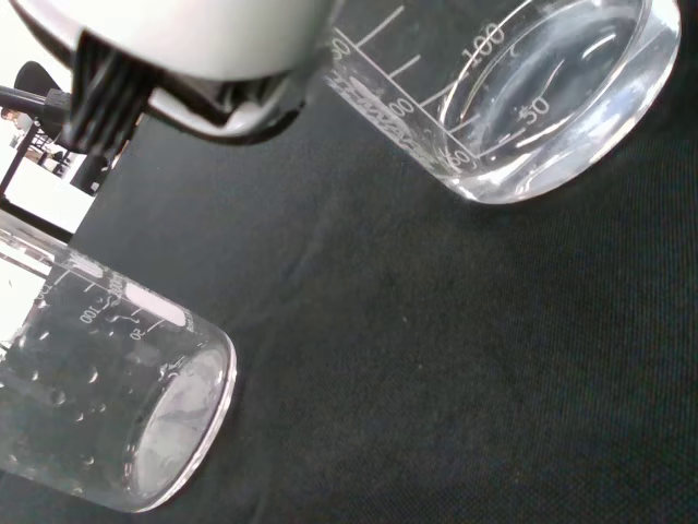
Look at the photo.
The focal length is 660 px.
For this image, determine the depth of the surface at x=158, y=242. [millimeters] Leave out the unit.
379
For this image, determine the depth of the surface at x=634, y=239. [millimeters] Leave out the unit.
118
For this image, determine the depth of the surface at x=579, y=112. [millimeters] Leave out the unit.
124
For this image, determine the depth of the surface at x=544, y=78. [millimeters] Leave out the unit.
120
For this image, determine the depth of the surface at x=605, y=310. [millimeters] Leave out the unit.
114
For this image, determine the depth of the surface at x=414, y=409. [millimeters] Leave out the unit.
137
